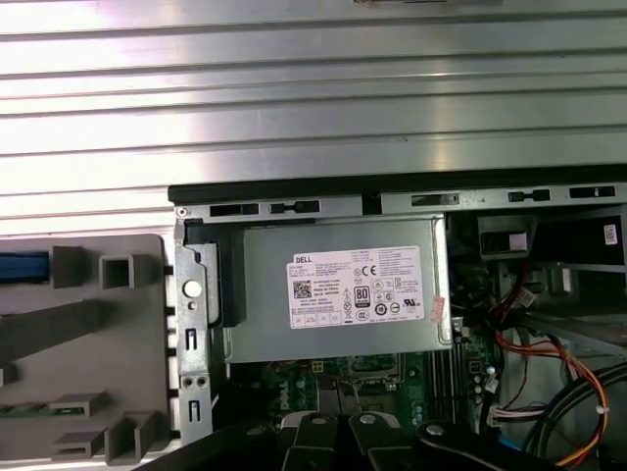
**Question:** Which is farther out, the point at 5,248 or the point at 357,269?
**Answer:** point at 5,248

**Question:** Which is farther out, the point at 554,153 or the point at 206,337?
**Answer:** point at 554,153

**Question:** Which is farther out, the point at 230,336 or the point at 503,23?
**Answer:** point at 503,23

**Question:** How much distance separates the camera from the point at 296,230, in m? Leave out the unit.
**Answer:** 0.222

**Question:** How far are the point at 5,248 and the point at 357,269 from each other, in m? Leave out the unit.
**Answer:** 0.352

